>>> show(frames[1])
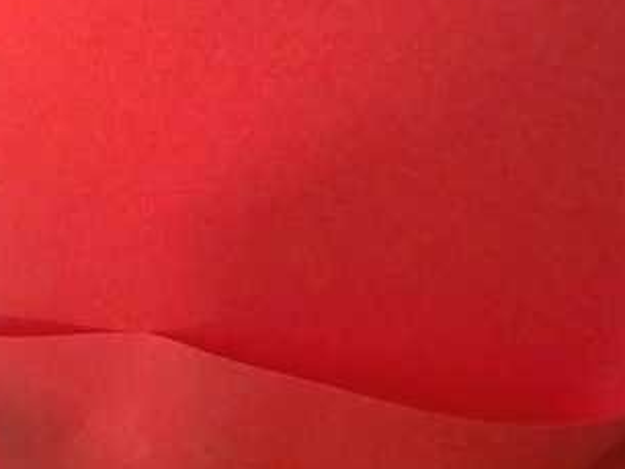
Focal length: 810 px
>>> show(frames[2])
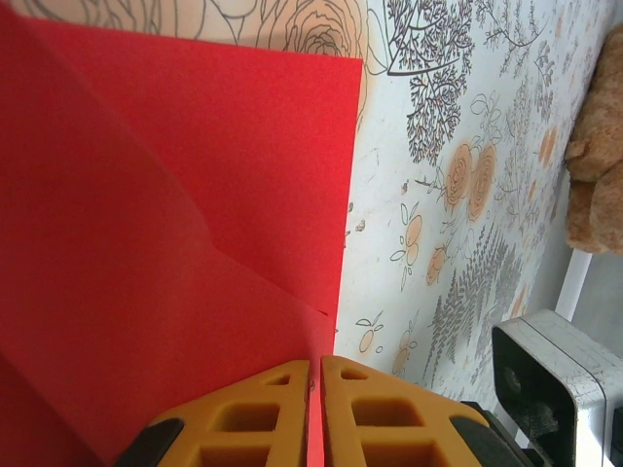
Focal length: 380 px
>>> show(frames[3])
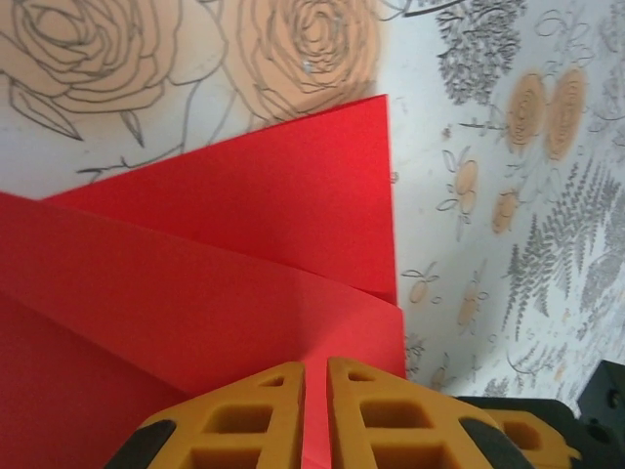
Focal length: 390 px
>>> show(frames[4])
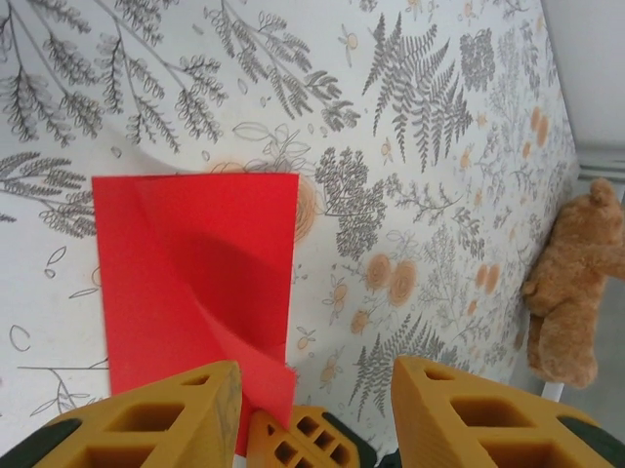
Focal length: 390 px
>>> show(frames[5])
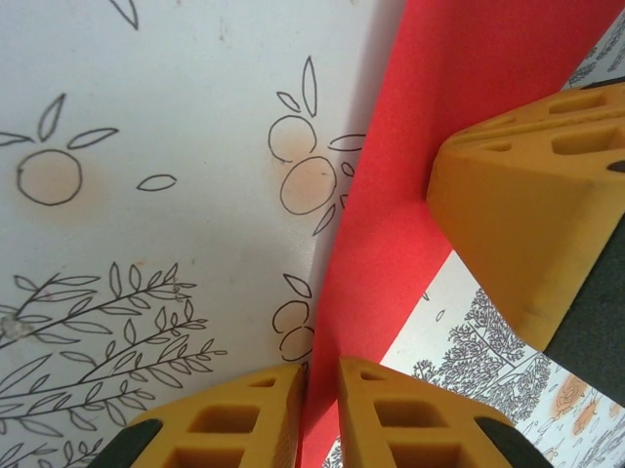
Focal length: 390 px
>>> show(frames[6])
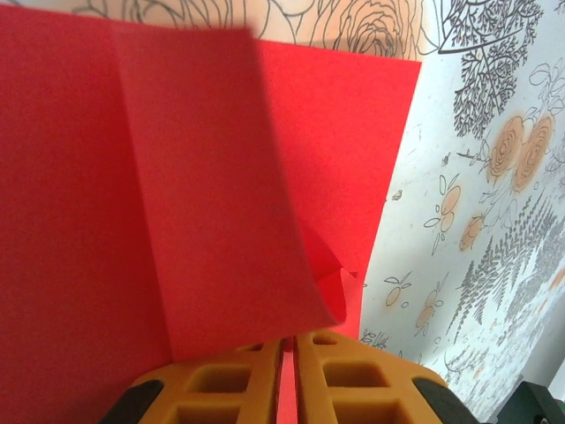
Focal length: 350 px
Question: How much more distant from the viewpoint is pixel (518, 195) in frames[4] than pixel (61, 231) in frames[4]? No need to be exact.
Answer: Just about 34 cm.

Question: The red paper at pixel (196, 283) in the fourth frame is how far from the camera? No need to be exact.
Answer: The depth is 18 cm.

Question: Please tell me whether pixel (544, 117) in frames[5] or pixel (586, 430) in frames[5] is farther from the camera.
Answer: Pixel (586, 430) in frames[5] is more distant.

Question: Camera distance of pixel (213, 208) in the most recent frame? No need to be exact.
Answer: Close to 6 cm.

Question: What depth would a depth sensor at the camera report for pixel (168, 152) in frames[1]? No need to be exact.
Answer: 8 cm or so.

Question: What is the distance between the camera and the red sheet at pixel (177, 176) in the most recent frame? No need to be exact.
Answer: It's about 6 cm away.

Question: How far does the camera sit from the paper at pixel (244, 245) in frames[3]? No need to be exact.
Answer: I'd say 8 cm.

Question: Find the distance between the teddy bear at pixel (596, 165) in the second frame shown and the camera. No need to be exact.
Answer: Estimated at 44 cm.

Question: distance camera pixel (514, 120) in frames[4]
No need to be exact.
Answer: Around 42 cm.

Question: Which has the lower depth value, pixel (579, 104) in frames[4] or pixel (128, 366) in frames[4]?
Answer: It's pixel (128, 366) in frames[4].

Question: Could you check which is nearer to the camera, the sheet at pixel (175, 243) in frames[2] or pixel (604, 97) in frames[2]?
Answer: It looks like the sheet at pixel (175, 243) in frames[2] is nearer.

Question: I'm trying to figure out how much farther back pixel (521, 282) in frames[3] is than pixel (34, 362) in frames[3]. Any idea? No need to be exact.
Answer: Approximately 13 cm.

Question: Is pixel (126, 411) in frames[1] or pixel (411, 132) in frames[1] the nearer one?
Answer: Pixel (411, 132) in frames[1].

